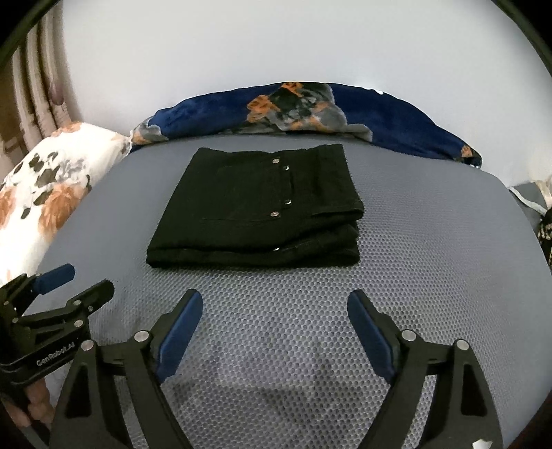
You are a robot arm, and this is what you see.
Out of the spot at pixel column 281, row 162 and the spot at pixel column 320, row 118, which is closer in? The spot at pixel column 281, row 162.
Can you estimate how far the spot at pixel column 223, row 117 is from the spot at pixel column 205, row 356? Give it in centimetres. 48.2 cm.
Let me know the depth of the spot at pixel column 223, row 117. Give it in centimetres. 44.3 cm.
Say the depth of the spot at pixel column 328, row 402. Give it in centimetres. 14.0 cm.
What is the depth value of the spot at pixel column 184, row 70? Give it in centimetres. 43.5 cm.
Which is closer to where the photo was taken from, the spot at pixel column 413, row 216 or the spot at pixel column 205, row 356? The spot at pixel column 205, row 356.
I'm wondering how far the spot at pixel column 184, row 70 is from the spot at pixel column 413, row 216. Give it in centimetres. 66.7 cm.
